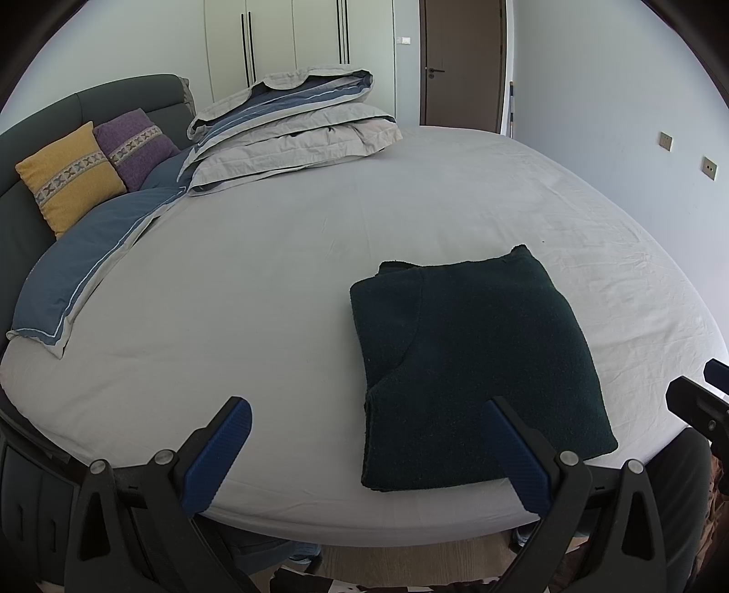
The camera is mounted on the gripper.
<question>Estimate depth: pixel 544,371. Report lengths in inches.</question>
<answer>Approximately 9.1 in</answer>
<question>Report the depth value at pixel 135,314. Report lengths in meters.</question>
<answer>Approximately 0.358 m</answer>
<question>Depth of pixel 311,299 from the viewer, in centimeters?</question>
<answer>Approximately 35.9 cm</answer>
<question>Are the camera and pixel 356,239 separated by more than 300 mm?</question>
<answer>Yes</answer>
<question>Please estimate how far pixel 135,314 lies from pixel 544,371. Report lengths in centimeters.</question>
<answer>Approximately 58.3 cm</answer>
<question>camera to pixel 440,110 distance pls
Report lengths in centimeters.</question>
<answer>Approximately 216.4 cm</answer>
